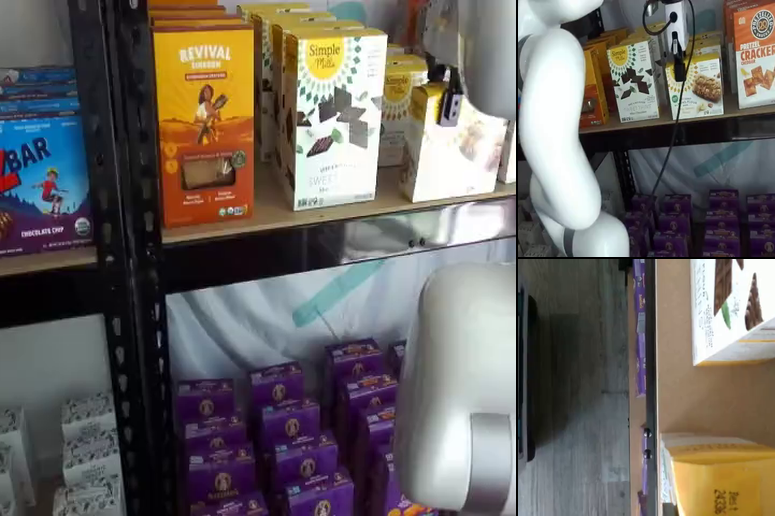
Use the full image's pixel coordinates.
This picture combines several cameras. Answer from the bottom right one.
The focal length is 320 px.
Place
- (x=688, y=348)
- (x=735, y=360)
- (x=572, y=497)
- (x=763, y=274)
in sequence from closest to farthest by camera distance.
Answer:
(x=763, y=274) < (x=735, y=360) < (x=688, y=348) < (x=572, y=497)

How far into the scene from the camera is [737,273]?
0.16 m

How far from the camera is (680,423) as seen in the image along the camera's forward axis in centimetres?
25.7

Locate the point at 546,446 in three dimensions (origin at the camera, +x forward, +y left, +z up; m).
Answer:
(0.943, 0.291, -0.171)

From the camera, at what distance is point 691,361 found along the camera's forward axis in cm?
26.2

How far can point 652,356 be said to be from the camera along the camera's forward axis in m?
0.28

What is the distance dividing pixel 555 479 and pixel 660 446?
782 millimetres

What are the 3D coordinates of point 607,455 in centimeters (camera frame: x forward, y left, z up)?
(95.6, 11.5, -20.3)

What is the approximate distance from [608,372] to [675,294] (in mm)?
727

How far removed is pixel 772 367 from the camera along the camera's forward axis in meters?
0.27

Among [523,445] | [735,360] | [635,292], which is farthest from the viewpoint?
[635,292]

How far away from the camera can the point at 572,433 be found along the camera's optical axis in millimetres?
952

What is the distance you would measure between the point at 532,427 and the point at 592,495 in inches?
10.36

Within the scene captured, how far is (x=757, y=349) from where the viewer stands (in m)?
0.19

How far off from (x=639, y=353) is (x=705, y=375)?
0.47m

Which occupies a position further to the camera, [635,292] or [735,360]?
[635,292]

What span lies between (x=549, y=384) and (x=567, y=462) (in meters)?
0.24

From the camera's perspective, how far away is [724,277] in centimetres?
17.6

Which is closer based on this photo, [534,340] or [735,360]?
[735,360]

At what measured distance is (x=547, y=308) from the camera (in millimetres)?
979

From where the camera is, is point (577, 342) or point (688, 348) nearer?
point (688, 348)

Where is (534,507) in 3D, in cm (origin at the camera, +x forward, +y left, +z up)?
(92.6, 32.0, -34.4)

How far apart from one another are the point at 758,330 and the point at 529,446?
75.2 centimetres
